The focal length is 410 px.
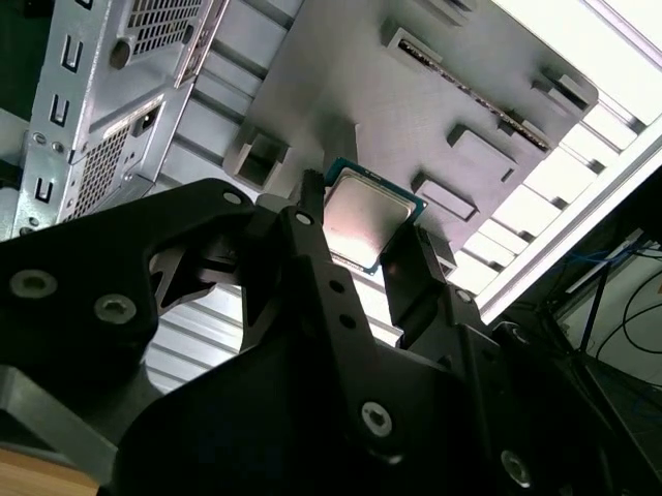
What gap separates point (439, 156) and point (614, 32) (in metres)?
0.14

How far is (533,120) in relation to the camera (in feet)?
1.02

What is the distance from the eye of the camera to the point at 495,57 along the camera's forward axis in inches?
11.32

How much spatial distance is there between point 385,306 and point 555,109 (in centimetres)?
23.2

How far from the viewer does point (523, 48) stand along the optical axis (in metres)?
0.28

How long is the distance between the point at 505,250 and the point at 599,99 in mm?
144

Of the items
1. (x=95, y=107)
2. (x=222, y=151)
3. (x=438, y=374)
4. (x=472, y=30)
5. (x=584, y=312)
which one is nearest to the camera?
(x=438, y=374)

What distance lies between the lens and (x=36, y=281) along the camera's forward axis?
0.07 meters

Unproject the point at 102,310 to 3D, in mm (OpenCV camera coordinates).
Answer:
(-36, 10, 64)

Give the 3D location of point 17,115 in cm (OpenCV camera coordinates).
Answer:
(-12.8, -5.3, 16.5)

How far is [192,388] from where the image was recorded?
0.207 ft

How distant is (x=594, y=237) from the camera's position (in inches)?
52.19

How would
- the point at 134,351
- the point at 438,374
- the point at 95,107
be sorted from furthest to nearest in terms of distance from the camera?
the point at 95,107, the point at 438,374, the point at 134,351

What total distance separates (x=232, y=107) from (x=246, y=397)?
290mm

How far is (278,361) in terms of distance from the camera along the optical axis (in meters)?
0.07

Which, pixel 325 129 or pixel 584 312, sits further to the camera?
pixel 584 312

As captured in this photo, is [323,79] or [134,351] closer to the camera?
[134,351]

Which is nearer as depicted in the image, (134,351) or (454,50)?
(134,351)

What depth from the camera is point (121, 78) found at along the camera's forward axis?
16.7 cm

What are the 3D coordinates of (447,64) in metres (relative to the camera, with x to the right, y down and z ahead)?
(0.084, -0.129, 0.290)

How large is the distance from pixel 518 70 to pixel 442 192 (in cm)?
10.3

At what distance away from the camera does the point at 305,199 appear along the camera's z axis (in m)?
0.13

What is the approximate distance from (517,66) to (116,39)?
0.26 metres
